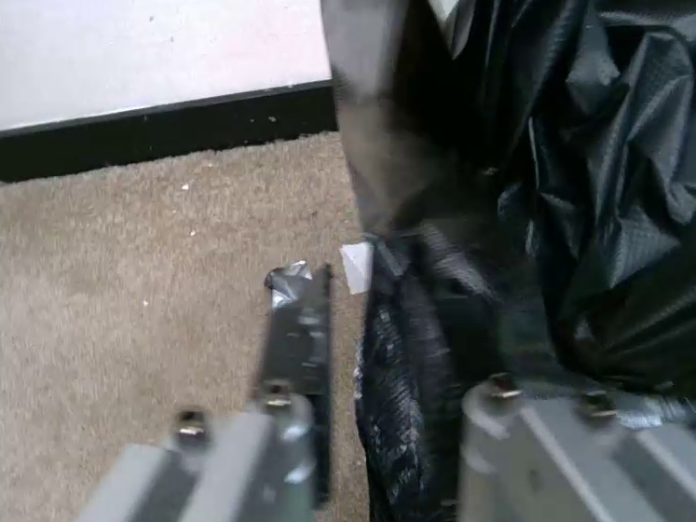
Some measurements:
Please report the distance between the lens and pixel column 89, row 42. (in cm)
43.0
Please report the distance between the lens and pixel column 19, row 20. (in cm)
40.5
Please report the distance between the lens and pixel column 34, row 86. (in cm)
44.8
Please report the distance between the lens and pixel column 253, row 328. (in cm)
39.3
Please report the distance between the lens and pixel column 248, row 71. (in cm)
48.4
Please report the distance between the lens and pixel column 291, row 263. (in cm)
43.1
